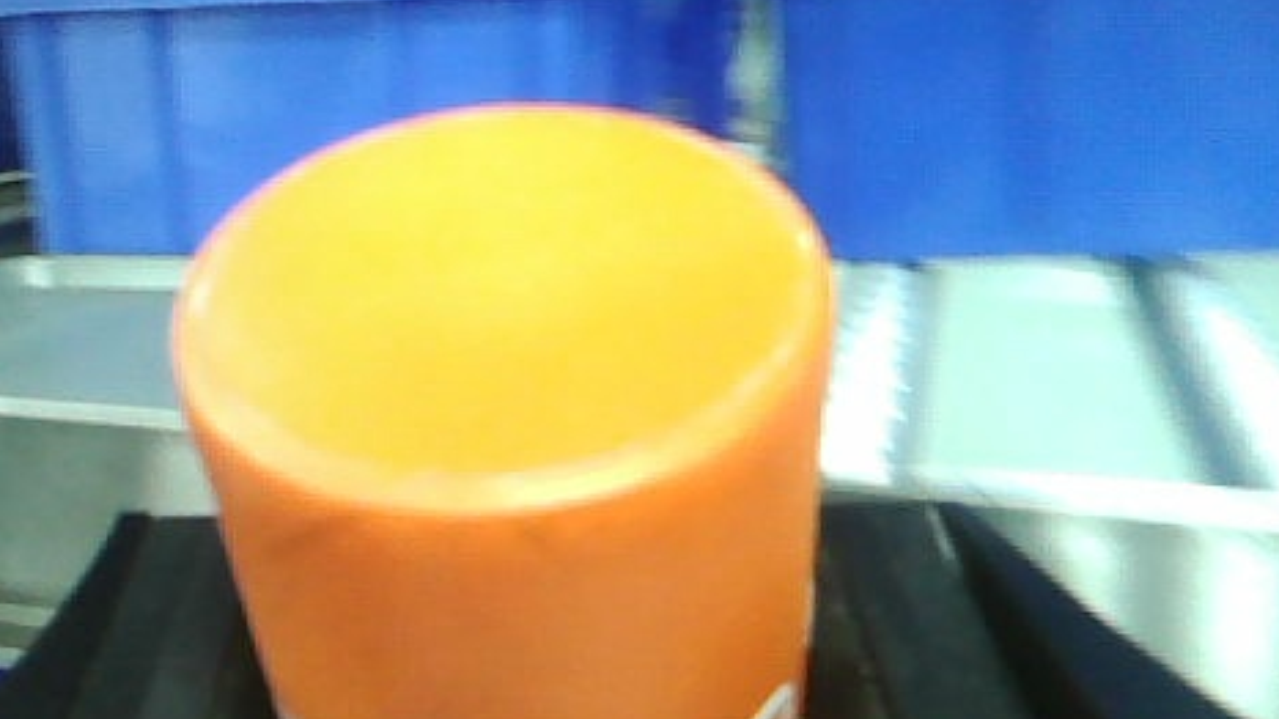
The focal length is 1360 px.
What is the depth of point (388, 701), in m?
0.08
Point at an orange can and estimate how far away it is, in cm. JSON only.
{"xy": [511, 525], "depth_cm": 7.4}
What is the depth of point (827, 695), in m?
0.10
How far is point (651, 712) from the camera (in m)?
0.08
